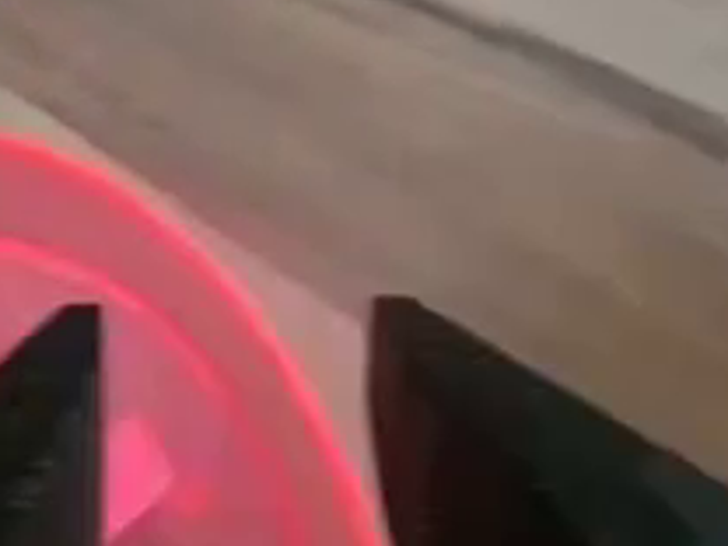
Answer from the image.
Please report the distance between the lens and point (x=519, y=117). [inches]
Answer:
Approximately 6 in.
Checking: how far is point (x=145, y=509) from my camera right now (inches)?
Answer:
About 7 in from the camera.
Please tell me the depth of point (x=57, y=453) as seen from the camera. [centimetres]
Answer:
Its depth is about 7 cm.
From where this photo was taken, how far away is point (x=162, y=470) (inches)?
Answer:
The camera is 7 in from point (x=162, y=470).
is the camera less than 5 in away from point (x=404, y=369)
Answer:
Yes
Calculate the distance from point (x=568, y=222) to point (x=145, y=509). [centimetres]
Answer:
Straight line: 8 cm.
